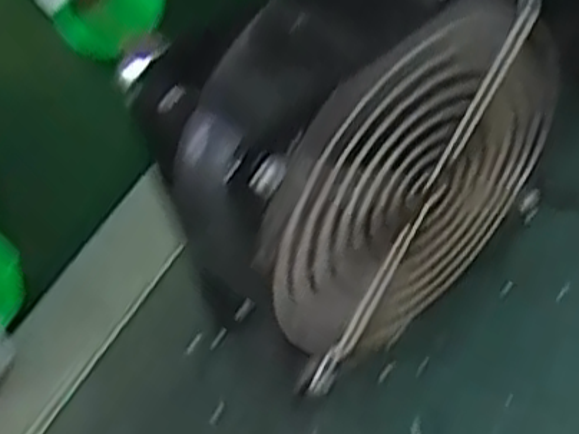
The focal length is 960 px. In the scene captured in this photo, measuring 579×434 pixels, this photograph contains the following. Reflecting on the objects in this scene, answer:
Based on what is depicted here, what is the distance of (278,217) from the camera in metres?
0.283

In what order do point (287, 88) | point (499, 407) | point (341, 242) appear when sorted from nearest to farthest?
1. point (287, 88)
2. point (341, 242)
3. point (499, 407)

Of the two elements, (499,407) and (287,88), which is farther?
(499,407)

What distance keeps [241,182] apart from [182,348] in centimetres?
14.6

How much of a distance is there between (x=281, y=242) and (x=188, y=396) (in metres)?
0.116

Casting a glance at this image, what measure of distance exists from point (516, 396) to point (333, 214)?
119 millimetres

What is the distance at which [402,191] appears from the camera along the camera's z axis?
0.325 m

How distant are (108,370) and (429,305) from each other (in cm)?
13.0

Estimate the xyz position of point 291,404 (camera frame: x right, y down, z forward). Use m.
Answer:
(0.001, 0.072, 0.369)

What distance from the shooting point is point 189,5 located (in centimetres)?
77.2

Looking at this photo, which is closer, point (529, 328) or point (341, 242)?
point (341, 242)

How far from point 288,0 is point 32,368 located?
7.21 inches

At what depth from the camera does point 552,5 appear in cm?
40.9

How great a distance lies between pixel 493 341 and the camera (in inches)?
14.92

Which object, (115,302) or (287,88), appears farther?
(115,302)

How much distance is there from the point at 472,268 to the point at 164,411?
0.446 ft

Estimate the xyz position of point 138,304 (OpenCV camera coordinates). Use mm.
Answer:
(-60, 35, 393)

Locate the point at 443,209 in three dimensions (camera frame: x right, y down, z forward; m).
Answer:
(0.056, -0.003, 0.349)

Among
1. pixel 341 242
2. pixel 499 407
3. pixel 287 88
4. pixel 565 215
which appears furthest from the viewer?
pixel 565 215

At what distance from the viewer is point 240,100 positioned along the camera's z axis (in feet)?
0.931

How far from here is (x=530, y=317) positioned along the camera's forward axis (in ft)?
1.256

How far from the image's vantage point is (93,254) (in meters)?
0.393

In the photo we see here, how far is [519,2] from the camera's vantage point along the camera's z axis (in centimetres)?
29.1
